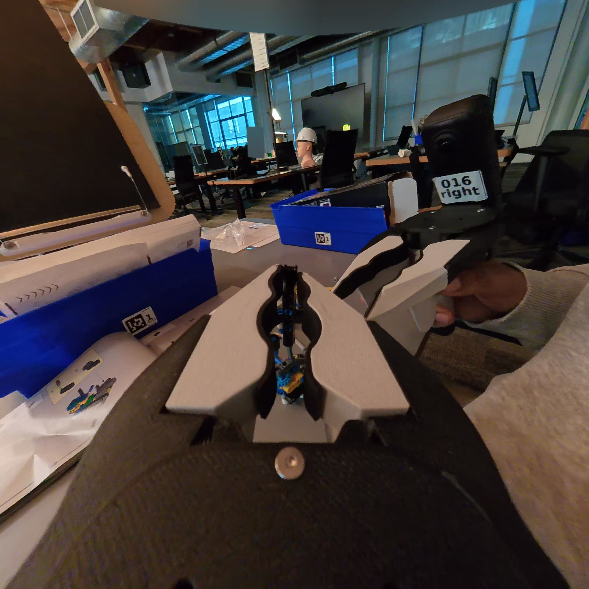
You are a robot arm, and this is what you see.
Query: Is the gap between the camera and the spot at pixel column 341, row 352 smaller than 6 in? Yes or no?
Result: Yes.
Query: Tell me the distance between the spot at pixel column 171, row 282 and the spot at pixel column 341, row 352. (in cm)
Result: 34.8 cm.
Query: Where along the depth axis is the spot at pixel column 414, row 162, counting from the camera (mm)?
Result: 1452 mm.
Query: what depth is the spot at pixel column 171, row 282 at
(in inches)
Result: 14.4 in.
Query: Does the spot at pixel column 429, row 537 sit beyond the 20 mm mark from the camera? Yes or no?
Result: Yes.
